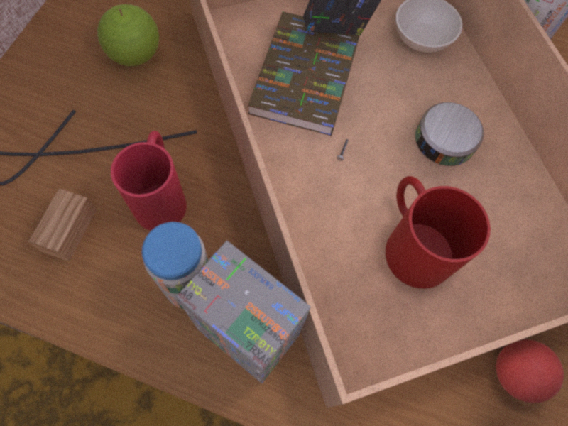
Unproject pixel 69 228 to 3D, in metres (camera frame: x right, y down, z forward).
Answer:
(-0.251, 0.018, 0.582)

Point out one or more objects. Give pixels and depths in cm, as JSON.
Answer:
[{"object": "box", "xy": [244, 310], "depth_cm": 42.9}, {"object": "mug", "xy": [439, 231], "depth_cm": 63.2}, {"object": "block", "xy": [63, 224], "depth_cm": 58.3}, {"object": "bowl", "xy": [428, 24], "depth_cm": 77.0}]

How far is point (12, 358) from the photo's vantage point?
1382 millimetres

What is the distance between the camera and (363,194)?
0.656m

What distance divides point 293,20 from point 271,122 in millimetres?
170

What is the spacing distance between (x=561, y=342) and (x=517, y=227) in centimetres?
14.8

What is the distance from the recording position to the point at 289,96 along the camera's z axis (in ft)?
2.252

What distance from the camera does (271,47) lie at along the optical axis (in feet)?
2.357

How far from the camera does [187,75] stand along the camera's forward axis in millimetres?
722

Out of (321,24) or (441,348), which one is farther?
(321,24)

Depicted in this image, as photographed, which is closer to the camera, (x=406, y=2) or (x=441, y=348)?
(x=441, y=348)

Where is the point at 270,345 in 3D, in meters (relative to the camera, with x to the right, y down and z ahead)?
(-0.012, 0.112, 0.419)

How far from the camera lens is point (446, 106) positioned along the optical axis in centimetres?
67.4

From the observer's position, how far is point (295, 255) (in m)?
0.497

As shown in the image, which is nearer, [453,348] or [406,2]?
[453,348]

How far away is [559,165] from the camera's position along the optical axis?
2.154 ft

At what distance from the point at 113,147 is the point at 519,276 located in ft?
1.806

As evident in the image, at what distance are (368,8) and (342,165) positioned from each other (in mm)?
222
